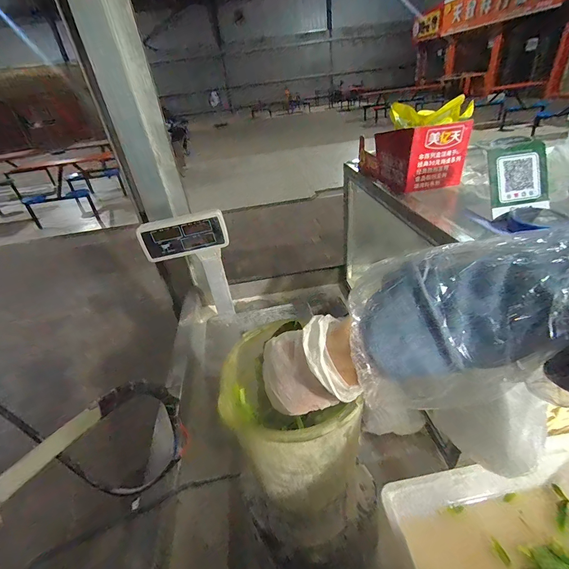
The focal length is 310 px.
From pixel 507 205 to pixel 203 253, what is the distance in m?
0.672

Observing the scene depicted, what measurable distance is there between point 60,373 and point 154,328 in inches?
26.90

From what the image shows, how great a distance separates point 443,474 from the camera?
20.46 inches

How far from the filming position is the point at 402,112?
616 millimetres

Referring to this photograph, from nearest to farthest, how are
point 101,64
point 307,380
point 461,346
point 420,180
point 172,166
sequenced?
point 461,346 < point 307,380 < point 420,180 < point 101,64 < point 172,166

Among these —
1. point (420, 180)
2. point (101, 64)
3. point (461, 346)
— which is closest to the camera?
point (461, 346)

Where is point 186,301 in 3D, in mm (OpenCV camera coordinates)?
(-350, 60, 1098)

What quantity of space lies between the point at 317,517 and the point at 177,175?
99.6 centimetres

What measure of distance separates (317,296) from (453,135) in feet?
2.354

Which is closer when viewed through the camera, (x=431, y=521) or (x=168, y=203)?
(x=431, y=521)

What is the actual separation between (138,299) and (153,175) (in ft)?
6.289

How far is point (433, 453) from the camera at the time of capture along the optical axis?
2.122ft

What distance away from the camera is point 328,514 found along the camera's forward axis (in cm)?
36.3

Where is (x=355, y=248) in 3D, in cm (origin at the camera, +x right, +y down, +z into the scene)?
(24.4, -12.6, 106.5)

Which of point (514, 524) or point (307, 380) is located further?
point (514, 524)

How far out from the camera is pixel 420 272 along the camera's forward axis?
0.229 meters

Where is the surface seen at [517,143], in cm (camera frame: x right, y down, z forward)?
(38.3, -23.2, 50.4)

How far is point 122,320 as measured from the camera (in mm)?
2492

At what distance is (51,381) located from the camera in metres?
1.958

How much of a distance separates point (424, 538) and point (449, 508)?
0.071 m

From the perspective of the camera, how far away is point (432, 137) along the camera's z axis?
610 mm

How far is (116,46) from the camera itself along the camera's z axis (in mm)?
793

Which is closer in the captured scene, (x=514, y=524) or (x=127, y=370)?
(x=514, y=524)
